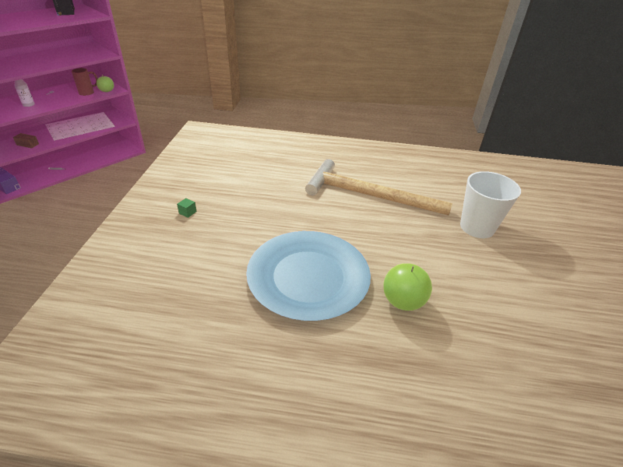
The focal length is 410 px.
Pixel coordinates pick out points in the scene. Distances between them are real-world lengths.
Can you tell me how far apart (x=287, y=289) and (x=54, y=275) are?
1404 millimetres

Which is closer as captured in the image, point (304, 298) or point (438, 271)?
point (304, 298)

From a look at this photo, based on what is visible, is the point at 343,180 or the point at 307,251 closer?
the point at 307,251

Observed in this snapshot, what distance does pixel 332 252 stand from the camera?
2.332ft

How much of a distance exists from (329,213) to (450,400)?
0.40 m

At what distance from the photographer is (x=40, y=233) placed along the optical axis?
1.83 meters

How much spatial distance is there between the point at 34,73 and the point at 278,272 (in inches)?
70.74

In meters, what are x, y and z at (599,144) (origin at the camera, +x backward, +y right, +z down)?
(-2.173, 1.508, -0.467)

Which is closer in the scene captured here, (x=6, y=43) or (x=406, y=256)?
(x=406, y=256)

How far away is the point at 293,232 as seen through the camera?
73.6cm

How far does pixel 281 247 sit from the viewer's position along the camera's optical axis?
2.331 feet

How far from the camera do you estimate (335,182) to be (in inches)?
33.93

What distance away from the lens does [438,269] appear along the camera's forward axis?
702 millimetres

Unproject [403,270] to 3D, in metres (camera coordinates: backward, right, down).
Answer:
(-0.605, 0.135, 0.054)

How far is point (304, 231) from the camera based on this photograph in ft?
2.42

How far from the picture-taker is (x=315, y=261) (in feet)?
2.29

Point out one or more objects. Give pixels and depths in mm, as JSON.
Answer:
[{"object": "plate", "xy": [308, 275], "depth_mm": 672}, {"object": "block", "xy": [187, 208], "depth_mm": 764}, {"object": "hammer", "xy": [373, 190], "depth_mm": 840}, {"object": "cup", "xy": [486, 208], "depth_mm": 718}]

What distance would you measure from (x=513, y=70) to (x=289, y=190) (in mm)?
1682
